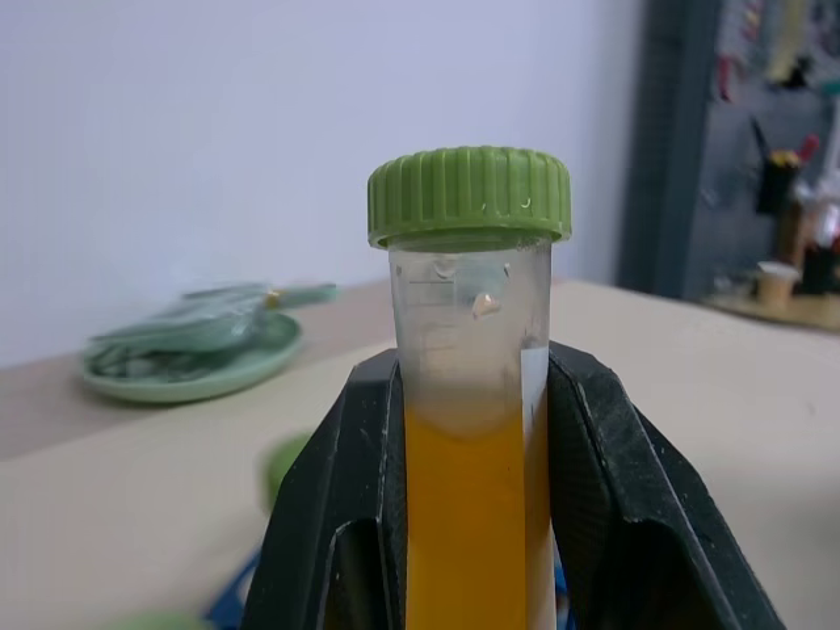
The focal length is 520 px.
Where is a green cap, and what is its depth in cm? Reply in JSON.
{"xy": [467, 189], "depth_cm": 7.2}
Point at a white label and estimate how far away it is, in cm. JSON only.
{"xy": [534, 357], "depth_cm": 8.0}
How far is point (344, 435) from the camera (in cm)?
6.9
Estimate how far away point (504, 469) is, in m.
0.08
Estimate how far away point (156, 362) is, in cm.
44.4
